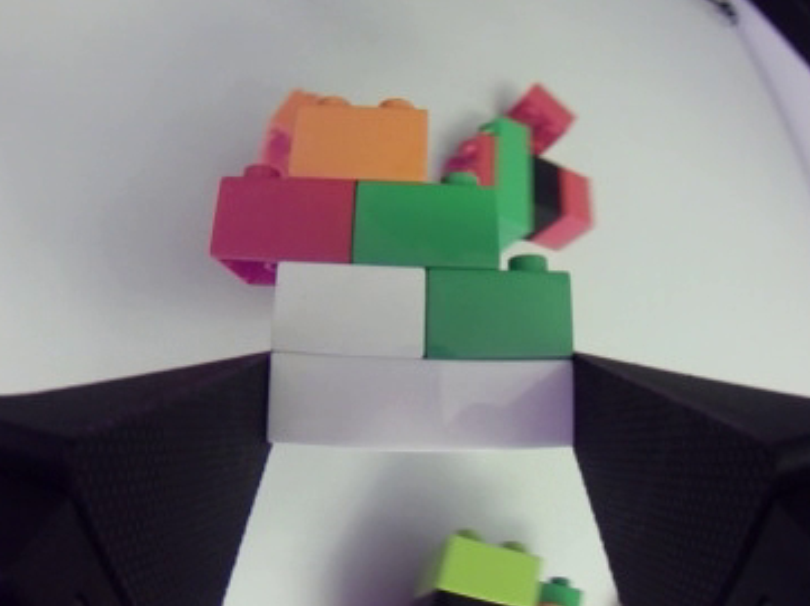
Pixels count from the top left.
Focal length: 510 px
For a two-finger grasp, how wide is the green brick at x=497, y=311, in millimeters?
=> ~19 millimeters.
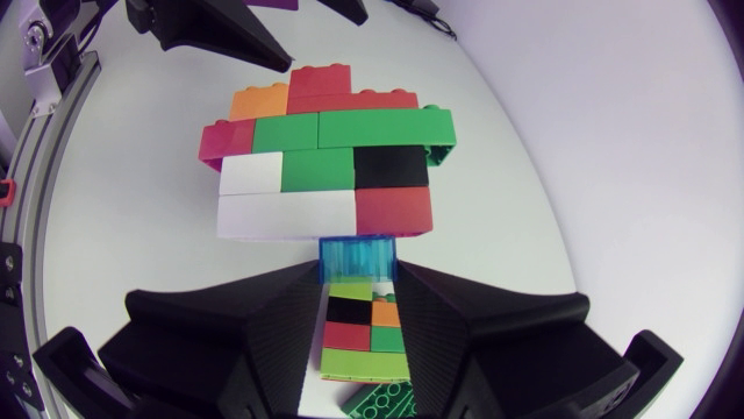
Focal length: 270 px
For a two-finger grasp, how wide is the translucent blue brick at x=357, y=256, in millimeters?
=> ~18 millimeters.
